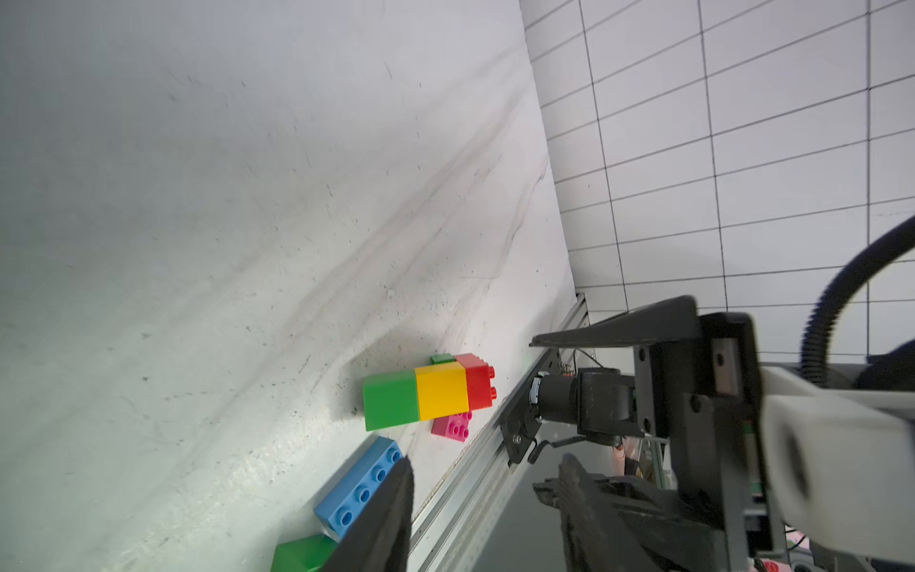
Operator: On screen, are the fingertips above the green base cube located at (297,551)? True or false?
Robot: True
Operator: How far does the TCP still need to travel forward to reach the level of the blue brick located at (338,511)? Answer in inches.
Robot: ~2.6 inches
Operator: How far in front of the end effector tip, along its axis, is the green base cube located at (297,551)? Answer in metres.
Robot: ~0.045 metres
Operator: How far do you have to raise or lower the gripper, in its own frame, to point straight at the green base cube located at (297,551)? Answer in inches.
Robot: Down: 5.3 inches
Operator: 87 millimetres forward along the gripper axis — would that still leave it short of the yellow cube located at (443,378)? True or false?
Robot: True
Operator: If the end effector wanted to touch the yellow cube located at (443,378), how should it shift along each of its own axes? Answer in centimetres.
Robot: Left: 2.2 centimetres / down: 8.1 centimetres / forward: 12.8 centimetres
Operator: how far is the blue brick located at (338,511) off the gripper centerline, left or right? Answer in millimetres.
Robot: Left: 91 millimetres
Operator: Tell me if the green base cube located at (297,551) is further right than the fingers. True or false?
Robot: False
